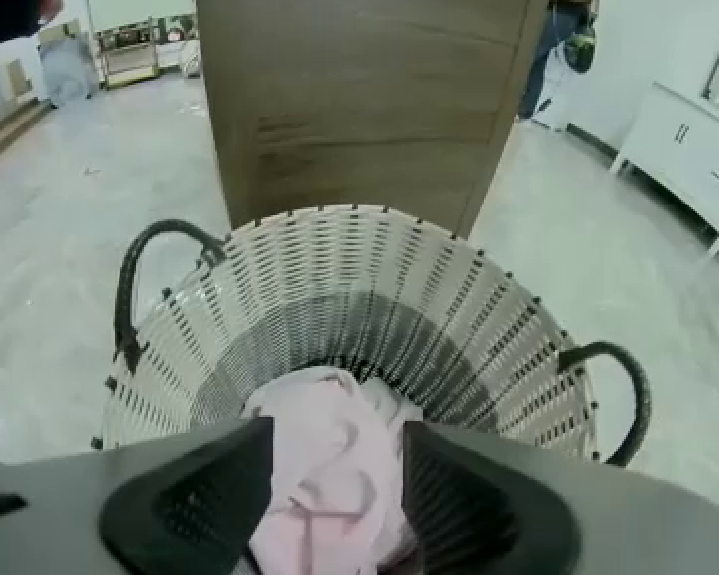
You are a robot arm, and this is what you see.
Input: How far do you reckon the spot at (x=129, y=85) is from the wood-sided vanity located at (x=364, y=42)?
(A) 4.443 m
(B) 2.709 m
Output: (A) 4.443 m
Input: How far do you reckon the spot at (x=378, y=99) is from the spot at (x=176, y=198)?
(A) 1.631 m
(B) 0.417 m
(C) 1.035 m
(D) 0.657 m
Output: (C) 1.035 m
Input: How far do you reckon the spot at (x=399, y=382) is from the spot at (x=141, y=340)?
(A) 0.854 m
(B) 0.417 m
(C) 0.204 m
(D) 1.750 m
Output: (B) 0.417 m
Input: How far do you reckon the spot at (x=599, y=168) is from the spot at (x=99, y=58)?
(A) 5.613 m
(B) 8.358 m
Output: (A) 5.613 m
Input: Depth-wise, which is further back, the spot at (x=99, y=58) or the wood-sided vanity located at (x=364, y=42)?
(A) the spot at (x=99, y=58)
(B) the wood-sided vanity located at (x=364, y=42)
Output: (A) the spot at (x=99, y=58)
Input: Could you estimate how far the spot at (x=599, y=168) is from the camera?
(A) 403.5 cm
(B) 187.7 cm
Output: (B) 187.7 cm
